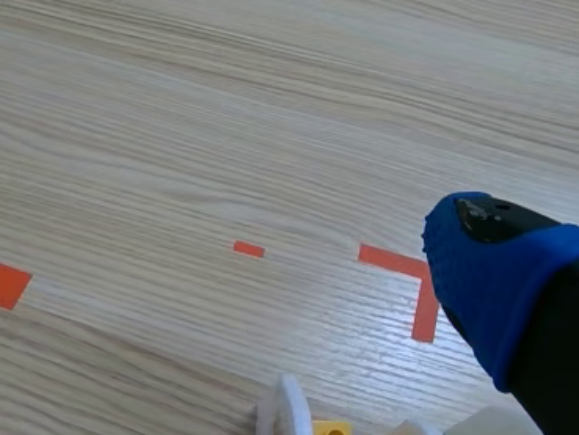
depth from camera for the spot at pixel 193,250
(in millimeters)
Roughly 308 mm from the viewpoint.
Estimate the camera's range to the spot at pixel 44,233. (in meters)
It's roughly 0.302 m from the lens.
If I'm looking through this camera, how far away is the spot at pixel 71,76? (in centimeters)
The camera is 34.6 cm from the spot at pixel 71,76.
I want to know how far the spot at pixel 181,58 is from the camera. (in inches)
I'd say 14.1 in.
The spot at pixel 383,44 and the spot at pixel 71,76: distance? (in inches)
approx 7.4 in
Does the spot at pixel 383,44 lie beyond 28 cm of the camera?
Yes
